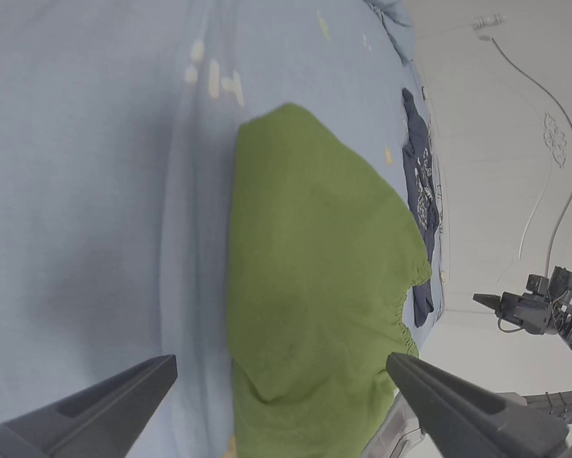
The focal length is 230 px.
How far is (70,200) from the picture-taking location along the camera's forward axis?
0.232 ft

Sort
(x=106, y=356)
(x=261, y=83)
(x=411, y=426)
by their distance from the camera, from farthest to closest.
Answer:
(x=411, y=426), (x=261, y=83), (x=106, y=356)

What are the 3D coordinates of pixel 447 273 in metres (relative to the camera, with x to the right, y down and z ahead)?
(0.665, 0.172, 0.813)

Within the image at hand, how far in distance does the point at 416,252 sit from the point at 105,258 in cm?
25.1

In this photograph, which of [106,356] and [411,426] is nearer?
[106,356]

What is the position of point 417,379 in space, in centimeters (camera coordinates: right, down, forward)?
(4.9, 5.4, 6.7)

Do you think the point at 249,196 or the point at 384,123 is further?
the point at 384,123

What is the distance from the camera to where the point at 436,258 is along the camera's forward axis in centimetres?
75.7

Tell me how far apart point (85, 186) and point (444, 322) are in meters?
1.102

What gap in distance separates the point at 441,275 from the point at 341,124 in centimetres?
85.6

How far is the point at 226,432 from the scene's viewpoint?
0.110 metres

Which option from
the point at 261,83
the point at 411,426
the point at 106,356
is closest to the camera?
the point at 106,356

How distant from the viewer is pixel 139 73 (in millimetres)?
92

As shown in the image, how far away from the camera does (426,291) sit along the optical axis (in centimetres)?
51.7

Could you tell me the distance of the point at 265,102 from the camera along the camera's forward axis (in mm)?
159

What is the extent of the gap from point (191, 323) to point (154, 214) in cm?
5.8

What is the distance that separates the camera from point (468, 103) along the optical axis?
78.1 cm

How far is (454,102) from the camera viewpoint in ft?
2.715

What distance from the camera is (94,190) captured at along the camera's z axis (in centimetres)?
7.8

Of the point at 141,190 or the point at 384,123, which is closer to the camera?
the point at 141,190

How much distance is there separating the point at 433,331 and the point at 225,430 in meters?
0.918

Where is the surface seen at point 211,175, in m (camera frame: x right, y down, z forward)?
(-0.041, -0.030, 0.123)

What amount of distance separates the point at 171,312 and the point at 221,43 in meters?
0.172
